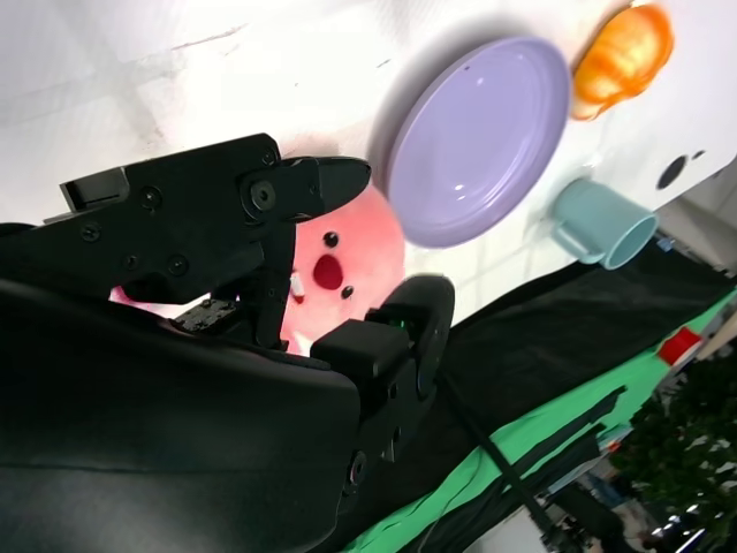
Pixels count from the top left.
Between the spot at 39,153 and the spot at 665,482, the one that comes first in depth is the spot at 39,153.
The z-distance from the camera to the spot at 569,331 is 90.2 cm.
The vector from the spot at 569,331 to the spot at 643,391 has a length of 45.5 cm.
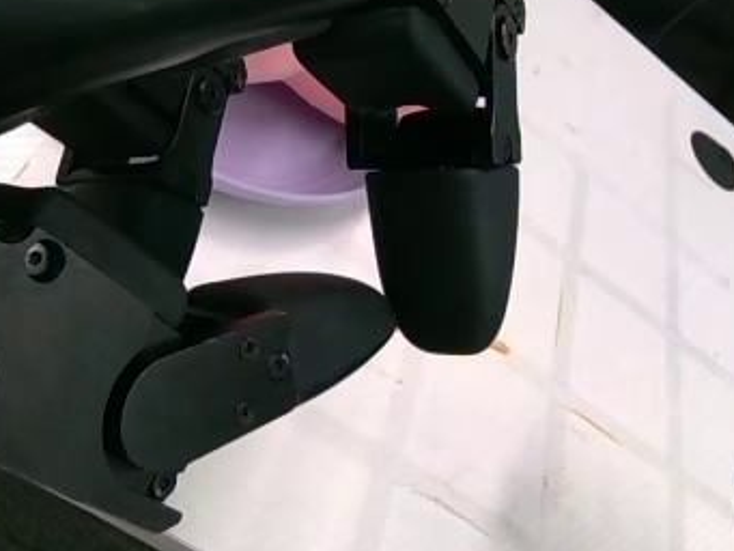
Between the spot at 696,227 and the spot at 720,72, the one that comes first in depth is the spot at 696,227.
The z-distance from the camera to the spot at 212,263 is 35.3 cm.
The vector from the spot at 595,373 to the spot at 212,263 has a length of 23.3 cm.
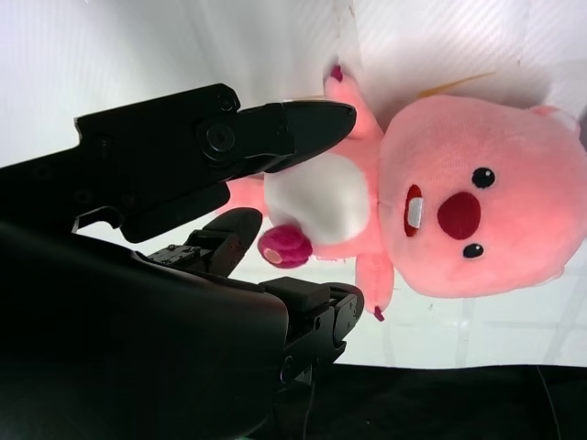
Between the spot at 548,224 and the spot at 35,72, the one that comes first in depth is the spot at 548,224.
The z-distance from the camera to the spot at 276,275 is 36.2 cm.
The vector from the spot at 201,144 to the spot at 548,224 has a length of 15.6 cm.
